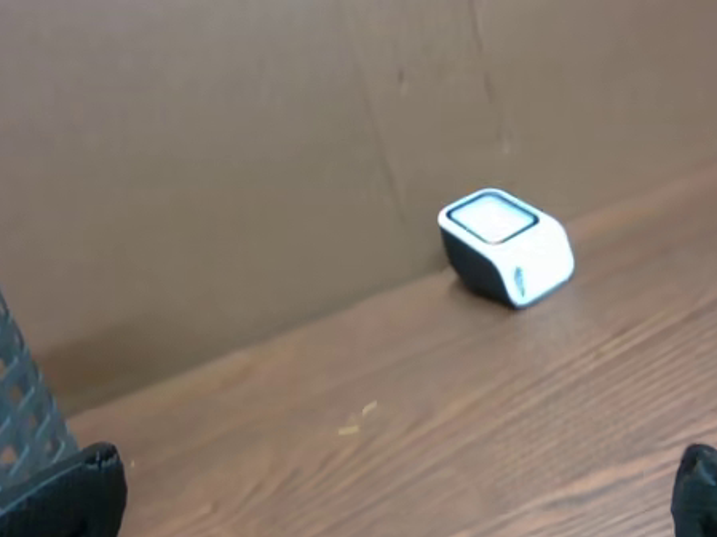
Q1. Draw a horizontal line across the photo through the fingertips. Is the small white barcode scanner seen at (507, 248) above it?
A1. Yes

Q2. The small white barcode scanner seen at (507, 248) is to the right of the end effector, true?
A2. Yes

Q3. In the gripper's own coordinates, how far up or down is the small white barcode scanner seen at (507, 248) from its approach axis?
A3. 114 mm down

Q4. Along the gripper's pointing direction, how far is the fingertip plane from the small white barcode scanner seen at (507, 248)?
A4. 399 mm

